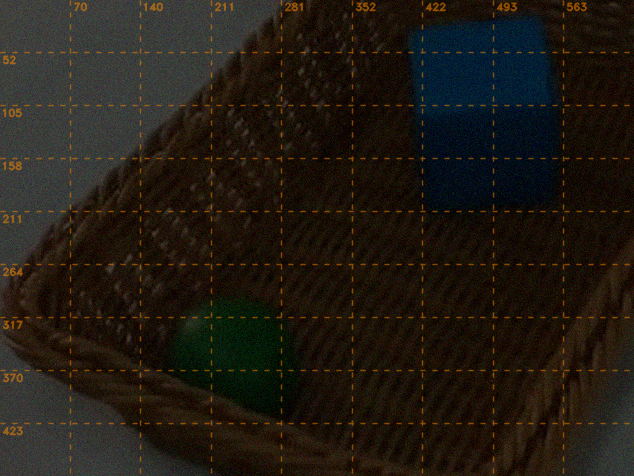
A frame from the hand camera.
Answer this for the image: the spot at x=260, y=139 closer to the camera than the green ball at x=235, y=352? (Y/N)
N
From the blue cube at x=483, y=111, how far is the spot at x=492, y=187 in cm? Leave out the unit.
3.7
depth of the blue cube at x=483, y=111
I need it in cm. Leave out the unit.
50.1
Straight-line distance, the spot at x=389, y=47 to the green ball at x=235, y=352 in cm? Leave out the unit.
20.7
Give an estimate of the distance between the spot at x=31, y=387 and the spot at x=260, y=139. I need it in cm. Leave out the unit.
12.8
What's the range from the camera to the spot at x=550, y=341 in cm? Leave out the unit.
48.9
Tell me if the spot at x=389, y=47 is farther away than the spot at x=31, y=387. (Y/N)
Y
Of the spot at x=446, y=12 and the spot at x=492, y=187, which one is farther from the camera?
spot at x=446, y=12
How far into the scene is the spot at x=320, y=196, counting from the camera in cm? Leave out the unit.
55.2
